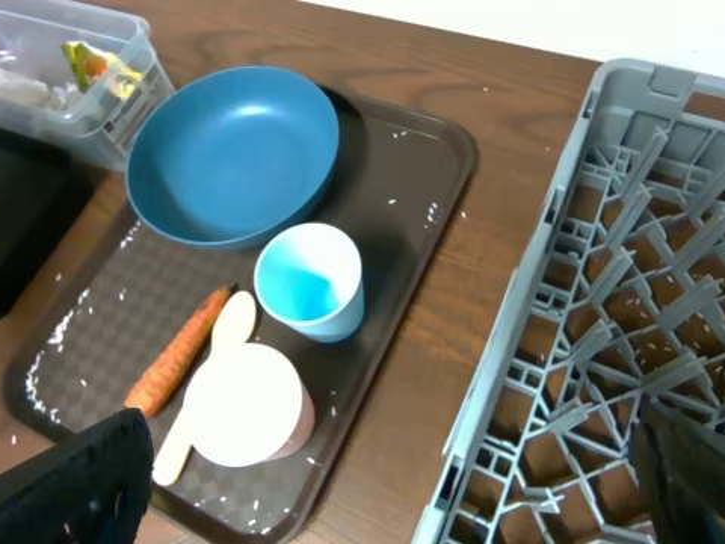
Input: With a tolerance of 50mm, is the gripper pointed at the black tray at (408,153)? Answer yes or no.
Output: Yes
Input: camera to the black tray at (408,153) distance pls
Output: 478mm
